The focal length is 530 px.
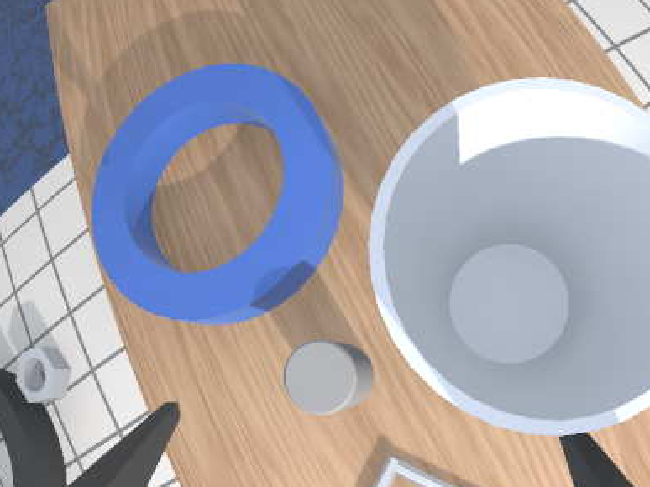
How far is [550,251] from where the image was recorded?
190 mm

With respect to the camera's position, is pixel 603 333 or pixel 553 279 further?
pixel 553 279

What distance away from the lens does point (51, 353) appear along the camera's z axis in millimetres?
240

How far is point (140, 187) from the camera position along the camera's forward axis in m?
0.24

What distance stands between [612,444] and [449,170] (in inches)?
5.29

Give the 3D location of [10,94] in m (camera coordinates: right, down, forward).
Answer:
(-0.921, -0.442, 1.342)

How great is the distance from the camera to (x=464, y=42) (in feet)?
0.76

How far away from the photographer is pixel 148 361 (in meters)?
0.23

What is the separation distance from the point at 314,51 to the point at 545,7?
113 millimetres

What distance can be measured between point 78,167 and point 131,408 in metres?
0.13

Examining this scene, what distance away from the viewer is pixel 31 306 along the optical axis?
0.26 meters

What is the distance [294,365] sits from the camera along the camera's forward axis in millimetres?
177

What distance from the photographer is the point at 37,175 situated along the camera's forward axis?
123.3 centimetres

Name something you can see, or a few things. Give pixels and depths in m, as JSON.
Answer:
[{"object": "nut", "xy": [34, 371], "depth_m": 0.244}, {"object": "cylinder", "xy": [328, 377], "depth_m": 0.173}, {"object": "cup", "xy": [546, 256], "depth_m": 0.196}]

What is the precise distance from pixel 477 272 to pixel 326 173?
7.0 cm

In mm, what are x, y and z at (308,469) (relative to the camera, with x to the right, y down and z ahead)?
(-9, 92, 205)
